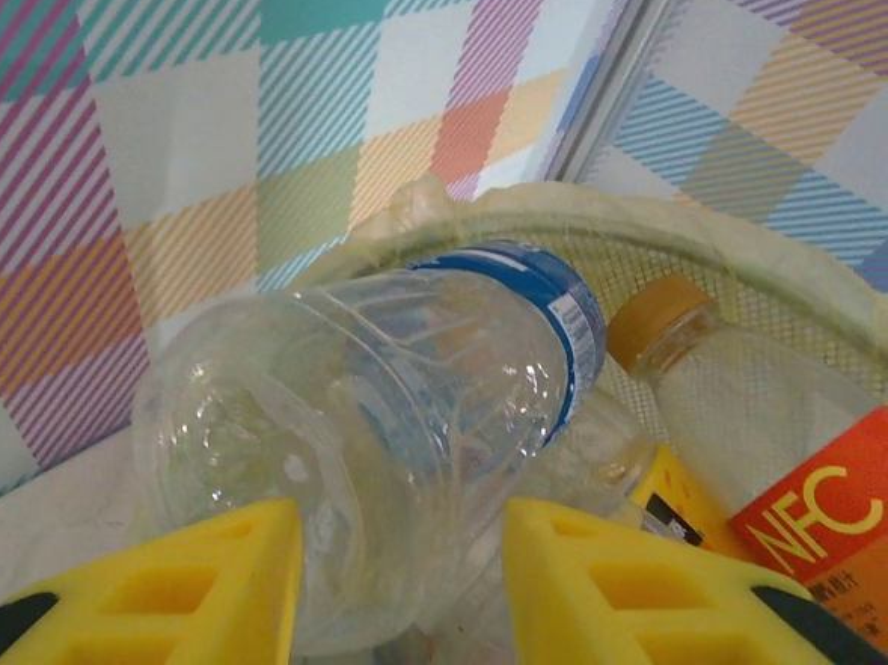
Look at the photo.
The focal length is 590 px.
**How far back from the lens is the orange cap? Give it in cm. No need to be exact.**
~21 cm

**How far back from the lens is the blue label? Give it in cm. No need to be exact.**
~16 cm

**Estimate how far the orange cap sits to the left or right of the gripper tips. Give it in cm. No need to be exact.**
right by 10 cm

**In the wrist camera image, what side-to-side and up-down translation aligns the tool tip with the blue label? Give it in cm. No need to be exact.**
right by 4 cm; up by 1 cm

